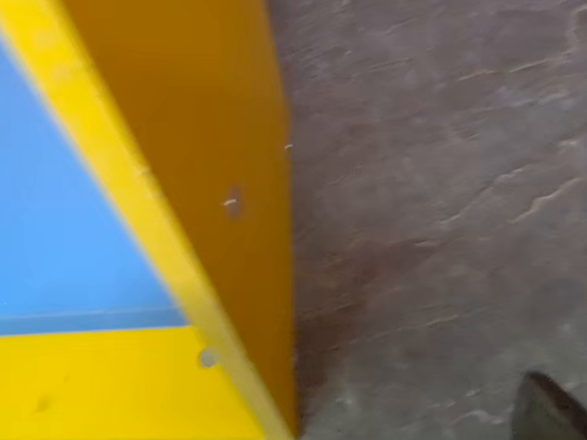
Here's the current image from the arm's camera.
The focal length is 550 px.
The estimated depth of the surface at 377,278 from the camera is 314mm.
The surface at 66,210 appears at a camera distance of 184mm.
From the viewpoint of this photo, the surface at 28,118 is 209mm away.
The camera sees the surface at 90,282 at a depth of 170mm.
